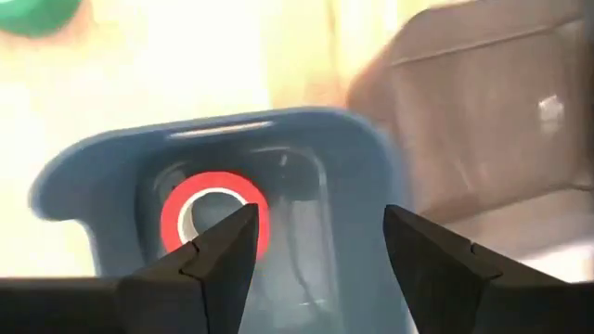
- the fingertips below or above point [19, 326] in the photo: above
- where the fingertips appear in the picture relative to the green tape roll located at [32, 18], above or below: below
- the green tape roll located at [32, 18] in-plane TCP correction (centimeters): 15.8 left and 7.5 up
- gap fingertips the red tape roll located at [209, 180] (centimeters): 9.1
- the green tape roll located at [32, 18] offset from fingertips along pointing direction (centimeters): 9.0
